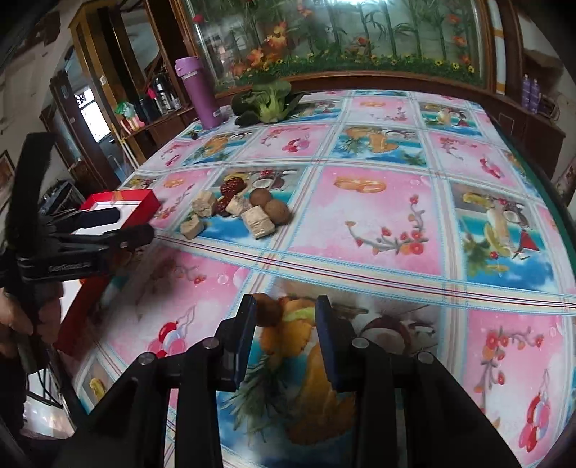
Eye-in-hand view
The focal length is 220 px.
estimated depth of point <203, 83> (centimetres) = 42.8
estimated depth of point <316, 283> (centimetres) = 15.6
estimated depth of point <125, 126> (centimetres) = 143.0
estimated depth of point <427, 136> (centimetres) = 26.4
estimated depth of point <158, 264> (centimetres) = 20.8
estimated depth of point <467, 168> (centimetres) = 20.0
